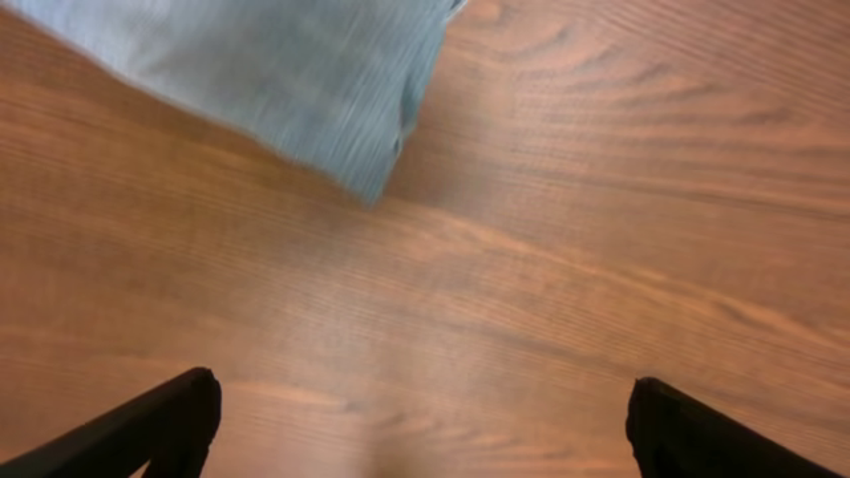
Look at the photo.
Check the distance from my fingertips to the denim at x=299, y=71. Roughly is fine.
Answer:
Looks like 0.21 meters.
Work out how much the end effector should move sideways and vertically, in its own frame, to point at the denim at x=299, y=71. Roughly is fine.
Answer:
Shift 0.07 meters to the left and 0.05 meters up.
